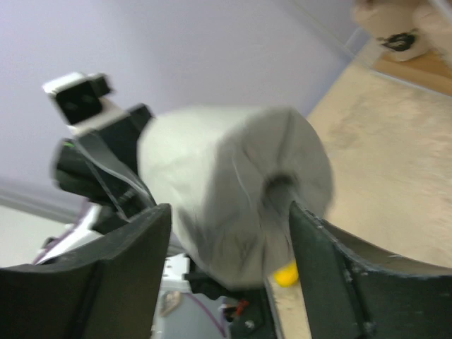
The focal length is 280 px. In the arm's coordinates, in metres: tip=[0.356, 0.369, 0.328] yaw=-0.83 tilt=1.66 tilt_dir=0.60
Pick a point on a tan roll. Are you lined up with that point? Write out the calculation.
Tan roll: pixel (386, 19)
Going straight down, the gripper lands at: (229, 207)
Error right in the picture ≈ 0.144 m
Error up in the picture ≈ 0.345 m
Picture right, in the arm's axes = (cos(yaw), sin(yaw)) = (cos(-0.83), sin(-0.83)) = (0.675, -0.738)
Picture up, in the arm's axes = (-sin(yaw), cos(yaw)) = (0.738, 0.675)
Move = error right · picture right + error up · picture up = 0.144 · (0.675, -0.738) + 0.345 · (0.738, 0.675) = (0.352, 0.127) m
Goal = tip + move = (0.356, 0.369) + (0.352, 0.127) = (0.708, 0.496) m
Length of the move = √(0.352² + 0.127²) = 0.374 m
Lined up (within 0.02 m)? 0.374 ≥ 0.02, so no
